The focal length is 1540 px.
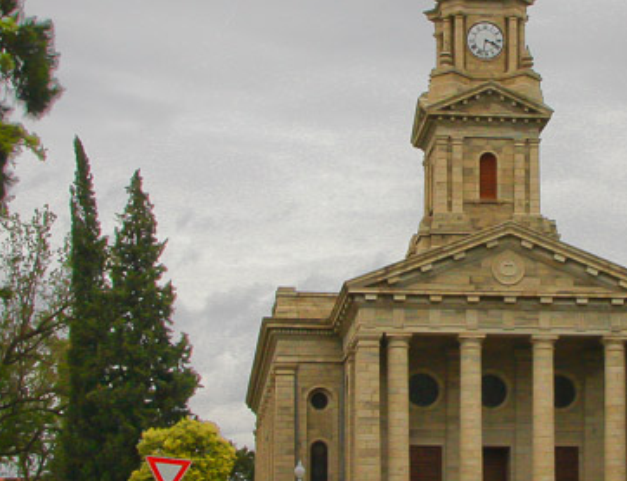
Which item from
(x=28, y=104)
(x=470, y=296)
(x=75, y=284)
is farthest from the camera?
(x=75, y=284)

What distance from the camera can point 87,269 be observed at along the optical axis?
6886 cm

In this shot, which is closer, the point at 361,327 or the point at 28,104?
the point at 28,104

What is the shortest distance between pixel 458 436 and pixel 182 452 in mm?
10727

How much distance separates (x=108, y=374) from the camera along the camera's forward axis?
66.4 meters

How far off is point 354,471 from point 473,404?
4821mm

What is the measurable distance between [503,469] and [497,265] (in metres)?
8.90

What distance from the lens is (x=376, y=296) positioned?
2135 inches

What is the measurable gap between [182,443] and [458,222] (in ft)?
45.1

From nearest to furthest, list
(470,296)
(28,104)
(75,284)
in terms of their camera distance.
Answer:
(28,104)
(470,296)
(75,284)

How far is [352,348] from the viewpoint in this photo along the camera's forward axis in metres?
56.7

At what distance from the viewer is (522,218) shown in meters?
60.8

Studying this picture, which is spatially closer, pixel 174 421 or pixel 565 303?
pixel 565 303

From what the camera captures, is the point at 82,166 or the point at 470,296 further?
the point at 82,166

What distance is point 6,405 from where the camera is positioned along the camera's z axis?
60686 mm

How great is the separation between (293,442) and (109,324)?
10.1m

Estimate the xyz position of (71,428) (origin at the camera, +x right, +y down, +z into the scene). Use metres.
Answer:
(-9.86, 7.67, 64.68)

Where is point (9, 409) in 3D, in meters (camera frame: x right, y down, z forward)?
(-11.61, 6.44, 60.65)

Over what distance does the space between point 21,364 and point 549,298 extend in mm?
20716

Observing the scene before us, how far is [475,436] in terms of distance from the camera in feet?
177

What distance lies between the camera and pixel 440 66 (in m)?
62.8

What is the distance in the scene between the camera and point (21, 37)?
25846mm

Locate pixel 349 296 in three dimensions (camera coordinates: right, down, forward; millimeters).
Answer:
(1273, 1989, 54828)
